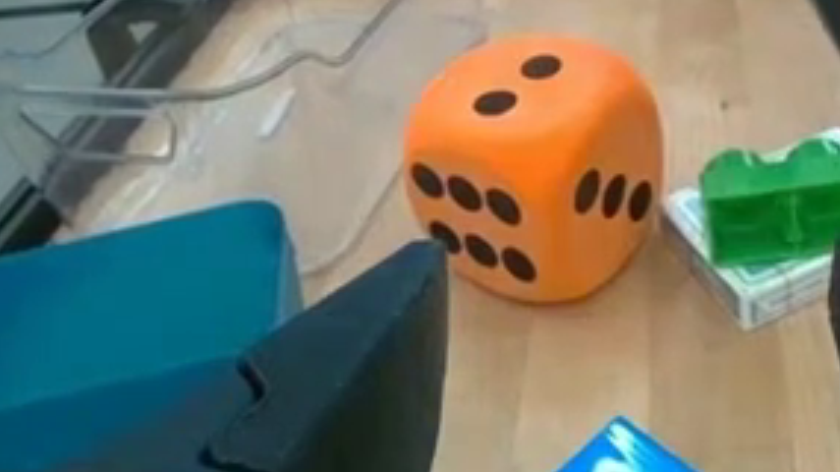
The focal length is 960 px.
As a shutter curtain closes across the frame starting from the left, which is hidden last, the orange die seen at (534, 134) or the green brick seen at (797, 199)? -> the green brick
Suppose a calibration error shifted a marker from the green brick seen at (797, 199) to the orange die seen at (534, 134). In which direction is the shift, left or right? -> left
